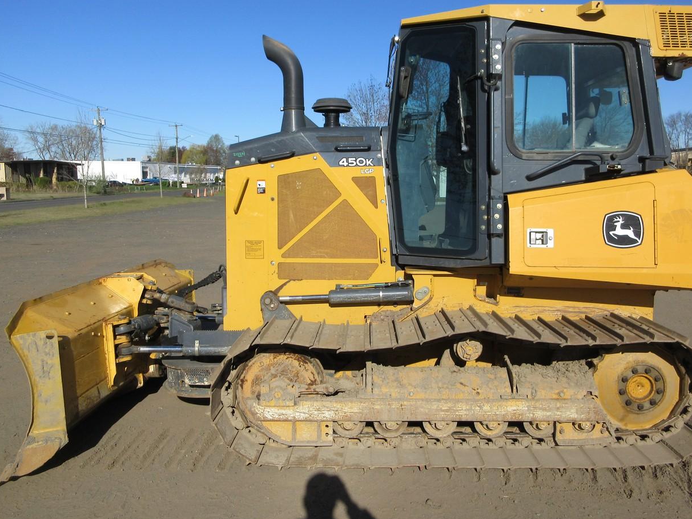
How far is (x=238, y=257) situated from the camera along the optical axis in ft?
13.0

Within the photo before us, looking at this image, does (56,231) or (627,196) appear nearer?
(627,196)

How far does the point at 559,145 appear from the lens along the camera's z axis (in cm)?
340

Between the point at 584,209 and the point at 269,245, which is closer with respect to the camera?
the point at 584,209

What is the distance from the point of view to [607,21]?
10.8 feet

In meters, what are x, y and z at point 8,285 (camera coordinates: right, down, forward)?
(-5.91, 0.45, 9.38)

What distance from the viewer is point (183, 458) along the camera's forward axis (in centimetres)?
396

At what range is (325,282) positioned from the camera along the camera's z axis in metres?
3.90

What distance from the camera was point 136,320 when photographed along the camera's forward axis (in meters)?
4.36

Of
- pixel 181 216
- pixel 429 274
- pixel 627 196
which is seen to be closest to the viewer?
pixel 627 196

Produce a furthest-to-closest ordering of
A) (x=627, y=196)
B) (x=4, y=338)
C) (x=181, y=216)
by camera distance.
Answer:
1. (x=181, y=216)
2. (x=4, y=338)
3. (x=627, y=196)

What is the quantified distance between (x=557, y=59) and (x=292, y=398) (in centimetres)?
290

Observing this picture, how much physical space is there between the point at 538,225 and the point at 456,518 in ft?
6.23

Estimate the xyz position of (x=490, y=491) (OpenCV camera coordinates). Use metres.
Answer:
(0.97, 1.55, 3.49)

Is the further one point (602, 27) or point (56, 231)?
point (56, 231)

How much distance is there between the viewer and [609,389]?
3580 millimetres

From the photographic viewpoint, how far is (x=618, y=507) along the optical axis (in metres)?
3.28

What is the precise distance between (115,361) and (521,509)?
10.4 ft

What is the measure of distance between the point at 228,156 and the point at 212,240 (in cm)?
1226

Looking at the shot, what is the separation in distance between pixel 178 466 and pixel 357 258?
1987 mm

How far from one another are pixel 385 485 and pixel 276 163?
243cm

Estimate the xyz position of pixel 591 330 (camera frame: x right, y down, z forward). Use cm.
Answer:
(160, 46, 331)

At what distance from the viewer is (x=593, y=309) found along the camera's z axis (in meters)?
3.67
